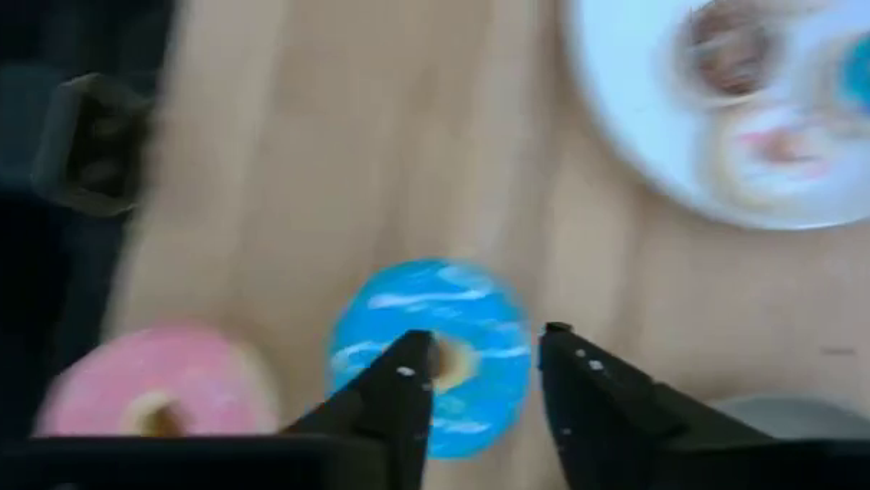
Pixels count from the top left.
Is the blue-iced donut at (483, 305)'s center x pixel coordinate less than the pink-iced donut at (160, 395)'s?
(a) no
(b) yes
a

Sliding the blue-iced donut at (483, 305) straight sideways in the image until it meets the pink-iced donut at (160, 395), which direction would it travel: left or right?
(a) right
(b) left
b

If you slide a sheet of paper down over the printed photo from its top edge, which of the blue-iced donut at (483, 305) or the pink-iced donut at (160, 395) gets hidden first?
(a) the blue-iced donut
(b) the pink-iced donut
a

